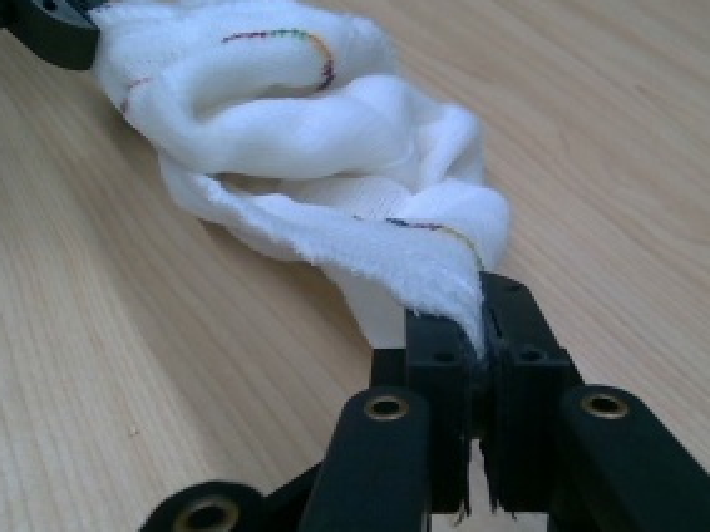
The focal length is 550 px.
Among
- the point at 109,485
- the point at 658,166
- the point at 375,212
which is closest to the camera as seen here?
the point at 109,485

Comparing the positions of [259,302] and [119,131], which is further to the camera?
[119,131]

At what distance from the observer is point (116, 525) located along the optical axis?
13.5cm

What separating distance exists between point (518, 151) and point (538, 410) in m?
0.17

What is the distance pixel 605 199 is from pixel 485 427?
0.16 metres

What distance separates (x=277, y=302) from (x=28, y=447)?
73 mm

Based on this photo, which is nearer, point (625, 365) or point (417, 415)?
point (417, 415)

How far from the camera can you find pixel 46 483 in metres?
0.14

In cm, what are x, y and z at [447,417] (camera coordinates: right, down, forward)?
(1.3, 2.2, 7.6)

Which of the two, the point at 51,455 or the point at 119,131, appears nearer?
the point at 51,455

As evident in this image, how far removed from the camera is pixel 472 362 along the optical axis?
0.08m

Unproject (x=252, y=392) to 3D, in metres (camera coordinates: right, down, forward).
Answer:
(-0.028, 0.035, 0.156)

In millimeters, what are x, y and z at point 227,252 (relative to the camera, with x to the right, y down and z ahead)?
(-42, -4, 187)

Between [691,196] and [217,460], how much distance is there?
199mm

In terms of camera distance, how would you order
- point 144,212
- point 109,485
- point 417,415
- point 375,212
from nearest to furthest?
point 417,415, point 109,485, point 375,212, point 144,212

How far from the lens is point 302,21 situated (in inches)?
6.11

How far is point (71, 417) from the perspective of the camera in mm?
152

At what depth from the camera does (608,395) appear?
0.07m

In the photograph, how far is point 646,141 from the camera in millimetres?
229

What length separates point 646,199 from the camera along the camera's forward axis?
8.12 inches

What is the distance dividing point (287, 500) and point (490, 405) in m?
0.03

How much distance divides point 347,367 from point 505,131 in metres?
0.13

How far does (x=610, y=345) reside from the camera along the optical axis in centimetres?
16.5
